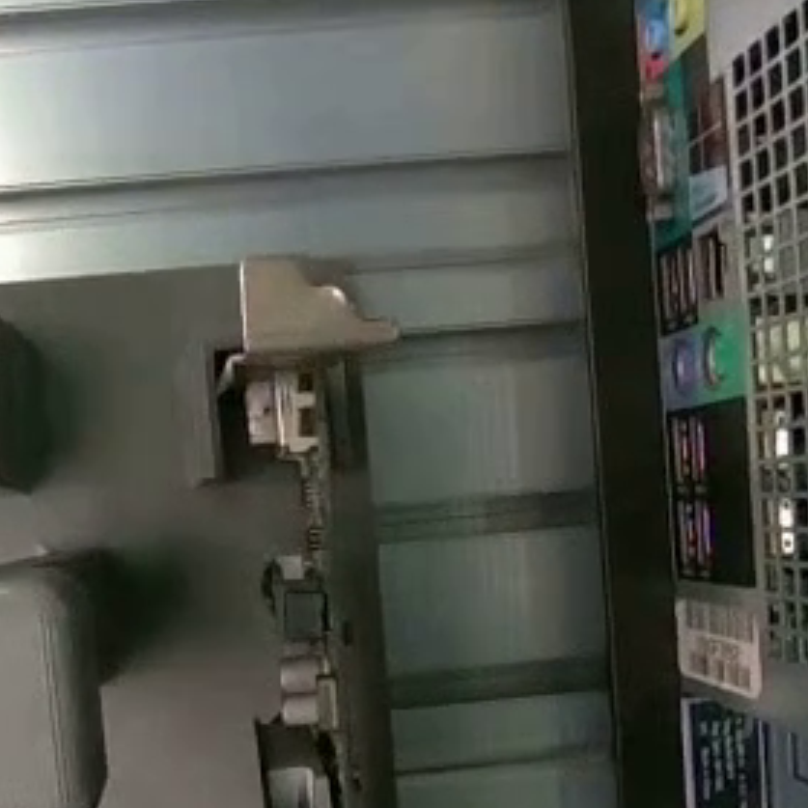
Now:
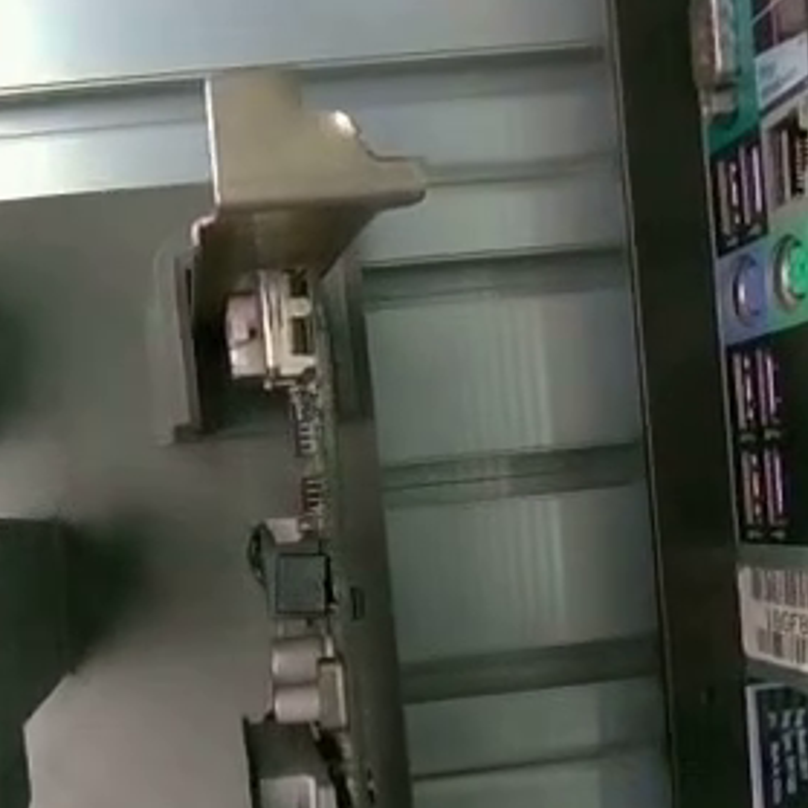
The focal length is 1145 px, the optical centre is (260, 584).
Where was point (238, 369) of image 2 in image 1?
[256, 437]
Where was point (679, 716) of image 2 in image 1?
[624, 723]
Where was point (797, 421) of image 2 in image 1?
[719, 480]
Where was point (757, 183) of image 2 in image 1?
[691, 280]
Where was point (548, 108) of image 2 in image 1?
[518, 203]
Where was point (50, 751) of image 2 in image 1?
hidden
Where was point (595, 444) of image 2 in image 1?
[556, 490]
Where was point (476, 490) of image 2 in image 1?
[455, 528]
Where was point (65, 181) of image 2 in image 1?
[102, 257]
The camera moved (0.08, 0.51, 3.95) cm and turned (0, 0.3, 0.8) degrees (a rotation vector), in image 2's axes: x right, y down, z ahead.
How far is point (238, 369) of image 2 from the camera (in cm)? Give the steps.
In image 1: (256, 437)
Lens distortion: small
Without the rotation = (256, 437) rotated by (0, -0.3, -0.8) degrees = (248, 437)
Shift in y = 437 - 369 = 68 px
Pixels from centre = 437 - 584 = -147 px
Depth = (focal length · move down - pixels from centre · move ahead) / shift = (1145 · 0.51 - (-147) · 3.95) / 68 = (583.95 - (-580.65)) / 68 = 1164.6 / 68 = 17.1 cm
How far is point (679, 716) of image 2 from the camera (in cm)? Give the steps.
In image 1: (624, 723)
Lens distortion: small
Without the rotation = (624, 723) rotated by (0, -0.3, -0.8) degrees = (619, 718)
Shift in x = 619 - 679 = -60 px
Pixels from centre = 619 - 260 = 359 px
Depth = (focal length · move right - pixels from centre · move ahead) / shift = (1145 · 0.08 - 359 · 3.95) / (-60) = (91.6 - 1418.05) / (-60) = -1326.45 / (-60) = 22.1 cm
